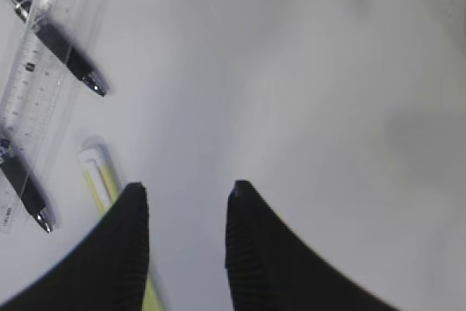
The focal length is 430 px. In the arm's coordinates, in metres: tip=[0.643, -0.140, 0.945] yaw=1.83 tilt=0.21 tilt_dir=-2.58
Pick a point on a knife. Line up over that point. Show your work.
Knife: at (104, 177)
Going straight down, the gripper lands at: (195, 90)
Offset right in the image ~ -0.055 m
Offset up in the image ~ -0.053 m
Image right, in the arm's axes = (cos(yaw), sin(yaw)) = (cos(1.83), sin(1.83)) = (-0.256, 0.967)
Image up, in the arm's axes = (-sin(yaw), cos(yaw)) = (-0.967, -0.256)
Move = offset right * image right + offset up * image up = -0.055 * (-0.256, 0.967) + (-0.053) * (-0.967, -0.256) = (0.065, -0.040) m
New position = tip + move = (0.643, -0.140) + (0.065, -0.040) = (0.708, -0.180) m
Length of the move = sqrt(0.065**2 + (-0.040)**2) = 0.076 m
Lined up already (within 0.02 m)? 0.076 >= 0.02, so no
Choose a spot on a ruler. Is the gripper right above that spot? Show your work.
Ruler: at (22, 104)
Going straight down, the gripper lands at: (195, 90)
Offset right in the image ~ -0.107 m
Offset up in the image ~ -0.009 m
Image right, in the arm's axes = (cos(yaw), sin(yaw)) = (cos(1.83), sin(1.83)) = (-0.256, 0.967)
Image up, in the arm's axes = (-sin(yaw), cos(yaw)) = (-0.967, -0.256)
Move = offset right * image right + offset up * image up = -0.107 * (-0.256, 0.967) + (-0.009) * (-0.967, -0.256) = (0.036, -0.101) m
New position = tip + move = (0.643, -0.140) + (0.036, -0.101) = (0.679, -0.241) m
Length of the move = sqrt(0.036**2 + (-0.101)**2) = 0.107 m
Lined up (within 0.02 m)? 0.107 >= 0.02, so no
